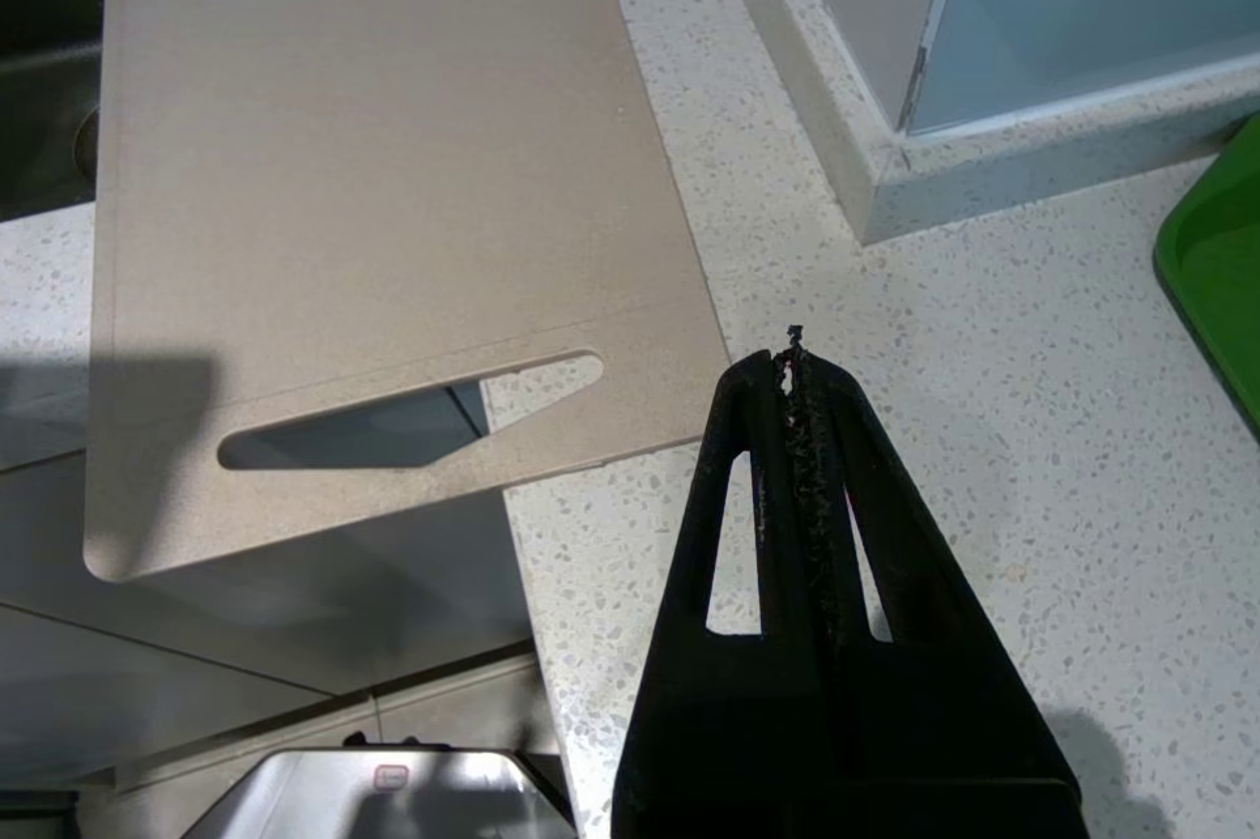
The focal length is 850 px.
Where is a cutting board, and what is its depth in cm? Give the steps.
Position in the image: (391, 216)
Endpoints: (96, 258), (697, 258)
Size in the image = 697 - 96 = 601 px
True size: about 24.9 cm
Depth = focal length * true size / size in the image = 850 * 24.9 / 601 = 35.2 cm
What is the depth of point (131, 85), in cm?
38.9
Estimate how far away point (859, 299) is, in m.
0.342
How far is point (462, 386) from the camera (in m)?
0.327
